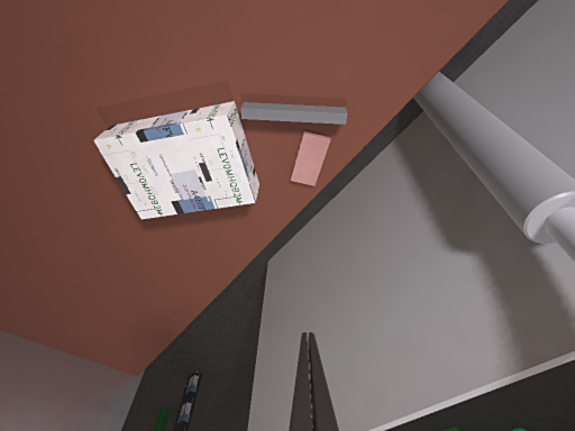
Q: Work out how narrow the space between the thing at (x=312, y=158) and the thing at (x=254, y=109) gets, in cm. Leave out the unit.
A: 1.9
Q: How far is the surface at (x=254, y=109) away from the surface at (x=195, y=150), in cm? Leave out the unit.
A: 8.1
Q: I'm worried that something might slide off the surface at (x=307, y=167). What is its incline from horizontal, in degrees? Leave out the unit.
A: 0
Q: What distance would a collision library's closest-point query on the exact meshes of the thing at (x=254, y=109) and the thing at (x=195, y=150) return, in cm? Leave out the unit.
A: 0.7
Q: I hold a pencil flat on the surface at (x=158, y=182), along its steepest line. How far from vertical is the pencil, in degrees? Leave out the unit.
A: 90
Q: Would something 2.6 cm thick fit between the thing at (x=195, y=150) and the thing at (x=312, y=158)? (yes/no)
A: Yes
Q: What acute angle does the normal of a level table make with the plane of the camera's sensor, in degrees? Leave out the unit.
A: 52
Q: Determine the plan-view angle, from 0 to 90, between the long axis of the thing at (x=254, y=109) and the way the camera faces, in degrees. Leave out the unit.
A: 89
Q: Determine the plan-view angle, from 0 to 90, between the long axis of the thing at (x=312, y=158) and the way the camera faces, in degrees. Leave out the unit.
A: 10
